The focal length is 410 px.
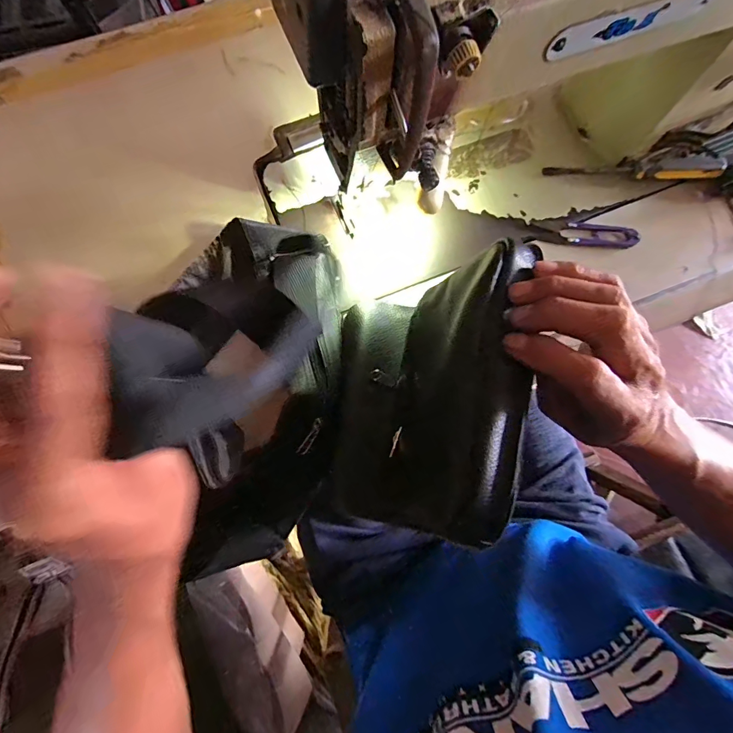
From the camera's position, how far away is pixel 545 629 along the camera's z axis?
0.307 meters

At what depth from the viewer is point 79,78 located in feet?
1.361

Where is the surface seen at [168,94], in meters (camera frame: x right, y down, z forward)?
(-0.213, -0.291, 0.421)

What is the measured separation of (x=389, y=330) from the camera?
37.8 cm

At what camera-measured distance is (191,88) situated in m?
0.424

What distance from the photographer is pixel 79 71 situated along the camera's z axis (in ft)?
1.369

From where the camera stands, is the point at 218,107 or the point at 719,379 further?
the point at 719,379

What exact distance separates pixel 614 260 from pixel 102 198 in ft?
1.678

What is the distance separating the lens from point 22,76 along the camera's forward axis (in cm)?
41.0

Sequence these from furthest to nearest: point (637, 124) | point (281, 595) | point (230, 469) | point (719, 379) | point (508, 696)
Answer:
point (719, 379) → point (281, 595) → point (637, 124) → point (230, 469) → point (508, 696)

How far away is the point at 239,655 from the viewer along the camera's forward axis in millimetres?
691

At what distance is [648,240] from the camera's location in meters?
0.412

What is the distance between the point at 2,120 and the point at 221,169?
23.4 centimetres

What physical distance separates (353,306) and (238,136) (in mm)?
227

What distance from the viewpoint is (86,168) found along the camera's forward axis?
0.397m

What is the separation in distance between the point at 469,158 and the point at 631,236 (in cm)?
17.6

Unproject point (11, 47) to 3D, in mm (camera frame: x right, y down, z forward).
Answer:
(-853, -768, 925)

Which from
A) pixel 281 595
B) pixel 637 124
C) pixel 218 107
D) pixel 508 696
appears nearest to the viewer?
pixel 508 696

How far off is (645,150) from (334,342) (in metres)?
0.355

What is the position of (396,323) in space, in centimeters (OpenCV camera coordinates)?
(2.7, -4.0, 38.0)

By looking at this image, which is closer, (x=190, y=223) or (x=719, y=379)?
(x=190, y=223)

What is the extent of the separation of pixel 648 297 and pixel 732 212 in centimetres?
11.9

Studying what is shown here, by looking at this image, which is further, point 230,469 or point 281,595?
point 281,595
